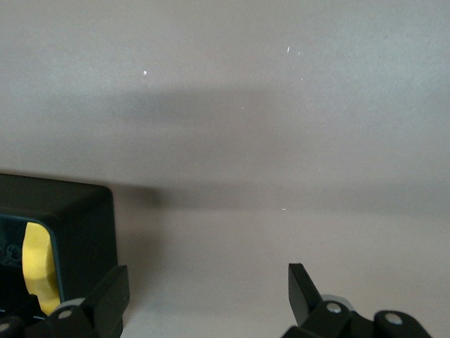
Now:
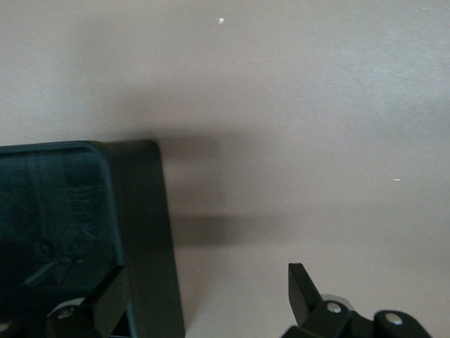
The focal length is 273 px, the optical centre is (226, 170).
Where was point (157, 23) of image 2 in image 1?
[93, 68]
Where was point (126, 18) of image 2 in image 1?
[68, 61]
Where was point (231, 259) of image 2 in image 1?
[159, 258]
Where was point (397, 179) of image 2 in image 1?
[284, 207]
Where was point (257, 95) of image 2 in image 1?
[175, 133]
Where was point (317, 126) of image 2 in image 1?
[222, 161]
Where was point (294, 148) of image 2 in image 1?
[205, 178]
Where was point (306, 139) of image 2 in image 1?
[214, 171]
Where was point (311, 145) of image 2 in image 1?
[218, 176]
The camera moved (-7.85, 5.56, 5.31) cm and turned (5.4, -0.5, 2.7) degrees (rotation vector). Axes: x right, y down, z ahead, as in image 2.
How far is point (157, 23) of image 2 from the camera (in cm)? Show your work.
Same point in image 1: (93, 68)
Lens distortion: small
Without the rotation = (93, 68) rotated by (-5.4, 0.5, -2.7) degrees = (96, 103)
Shift in y = 103 − 23 = 80 px
Pixels from centre = 103 − 170 = -67 px
Depth = (focal length × move down − pixels from centre × move ahead) / shift = (273 × 5.56 − (-67) × 5.31) / 80 = (1517.88 − (-355.77)) / 80 = 1873.65 / 80 = 23.4 cm
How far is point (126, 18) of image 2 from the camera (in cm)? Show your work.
Same point in image 1: (68, 61)
Lens distortion: small
Without the rotation = (68, 61) rotated by (-5.4, 0.5, -2.7) degrees = (72, 97)
Shift in y = 97 − 18 = 79 px
Pixels from centre = 97 − 170 = -73 px
Depth = (focal length × move down − pixels from centre × move ahead) / shift = (273 × 5.56 − (-73) × 5.31) / 79 = (1517.88 − (-387.63)) / 79 = 1905.51 / 79 = 24.1 cm
